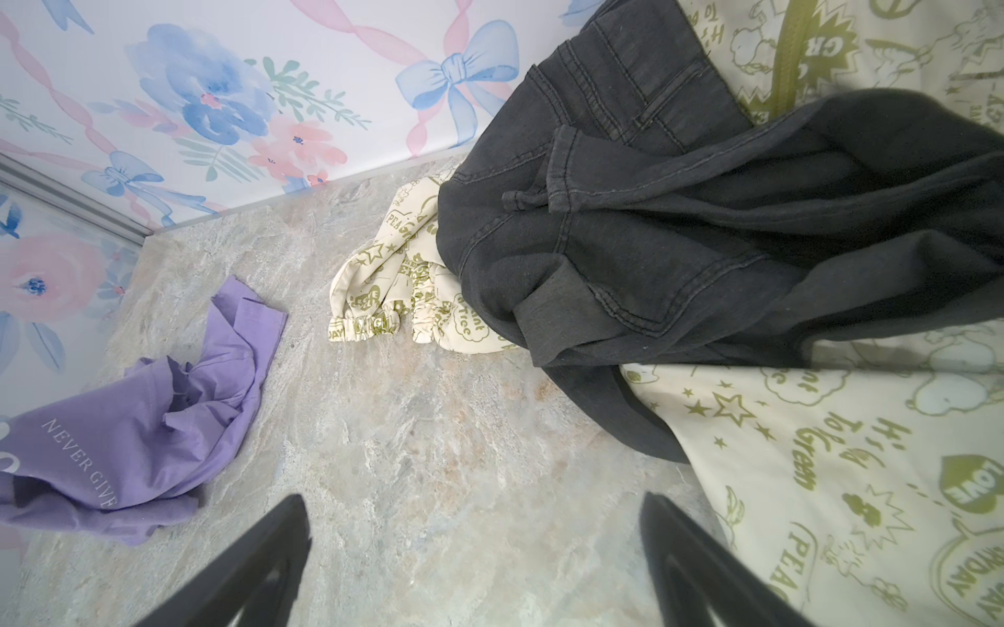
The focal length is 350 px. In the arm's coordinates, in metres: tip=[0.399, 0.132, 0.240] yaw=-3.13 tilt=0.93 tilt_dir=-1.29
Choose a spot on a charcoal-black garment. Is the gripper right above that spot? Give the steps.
Charcoal-black garment: at (653, 231)
Where the gripper would land: (565, 488)
Offset right in the image ≈ 0.084 m
Offset up in the image ≈ 0.144 m
Image right, in the arm's axes = (cos(yaw), sin(yaw)) = (cos(-3.13), sin(-3.13)) = (-1.000, -0.012)
Image up, in the arm's axes = (-sin(yaw), cos(yaw)) = (0.012, -1.000)
Move = offset right * image right + offset up * image up = 0.084 * (-1.000, -0.012) + 0.144 * (0.012, -1.000) = (-0.082, -0.145) m
New position = tip + move = (0.399, 0.132) + (-0.082, -0.145) = (0.317, -0.013) m
Distance to move = sqrt((-0.082)^2 + (-0.145)^2) = 0.167 m
Lined up (within 0.02 m)? 0.167 >= 0.02, so no
